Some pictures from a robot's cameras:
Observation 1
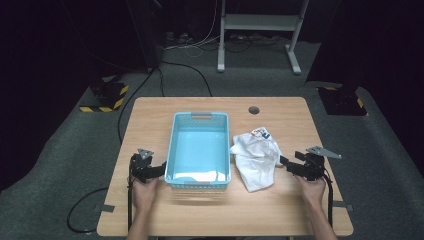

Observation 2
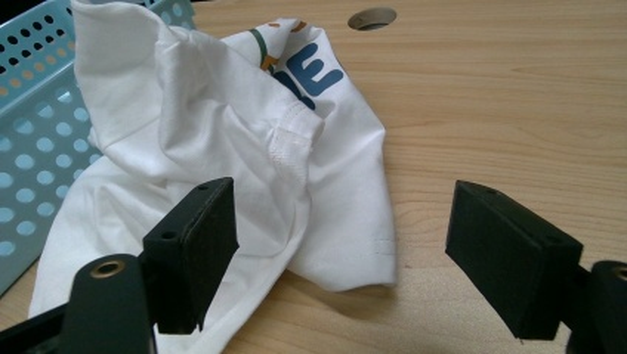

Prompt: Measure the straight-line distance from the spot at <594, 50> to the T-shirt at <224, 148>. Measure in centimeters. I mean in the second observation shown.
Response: approx. 26.4 centimetres

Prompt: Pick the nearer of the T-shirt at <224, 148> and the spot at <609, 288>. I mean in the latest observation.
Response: the spot at <609, 288>

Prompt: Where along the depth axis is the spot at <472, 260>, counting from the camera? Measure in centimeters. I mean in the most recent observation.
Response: approx. 8.6 centimetres

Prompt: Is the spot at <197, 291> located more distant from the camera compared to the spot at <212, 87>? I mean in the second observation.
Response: no

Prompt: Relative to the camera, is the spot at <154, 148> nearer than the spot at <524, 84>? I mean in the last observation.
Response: yes

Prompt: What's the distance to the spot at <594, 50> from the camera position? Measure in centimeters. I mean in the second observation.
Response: approx. 22.5 centimetres

